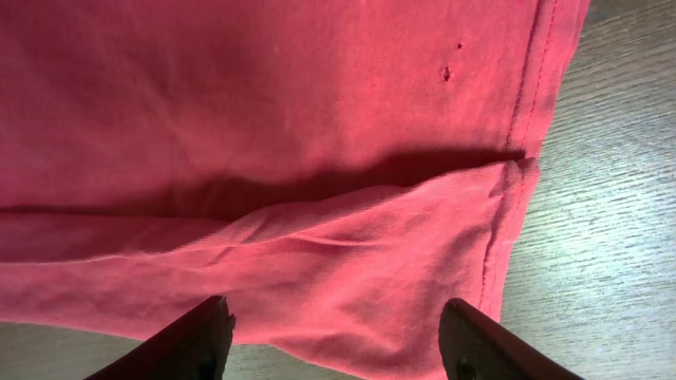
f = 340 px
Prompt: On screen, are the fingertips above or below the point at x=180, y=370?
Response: In the photo, the fingertips are above the point at x=180, y=370.

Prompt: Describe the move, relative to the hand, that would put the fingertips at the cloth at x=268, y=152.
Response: Travel 3.1 centimetres left, 2.0 centimetres up and 8.2 centimetres forward.

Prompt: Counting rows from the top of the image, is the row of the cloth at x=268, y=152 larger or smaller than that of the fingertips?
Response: The row number is smaller for the cloth at x=268, y=152.

